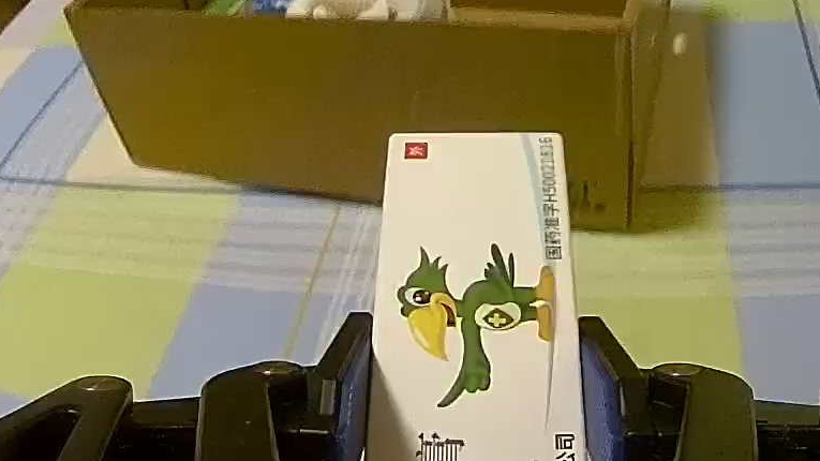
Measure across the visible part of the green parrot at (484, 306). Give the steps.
Actual size ≈ 2.6 cm
Opposite edges: (413, 336), (553, 279)
Size in pixels = sqrt((553 - 413)^2 + (336 - 279)^2) = 151 px
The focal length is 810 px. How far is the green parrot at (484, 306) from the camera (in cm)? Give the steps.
Distance from the camera = focal length * actual size / size in pixels = 810 * 2.6 / 151 = 13.9 cm
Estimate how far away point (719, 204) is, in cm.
43.2
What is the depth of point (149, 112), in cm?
46.9
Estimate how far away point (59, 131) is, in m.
0.56
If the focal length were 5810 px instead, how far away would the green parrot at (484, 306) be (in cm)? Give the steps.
Distance from the camera = focal length * actual size / size in pixels = 5810 * 2.6 / 151 = 100.0 cm
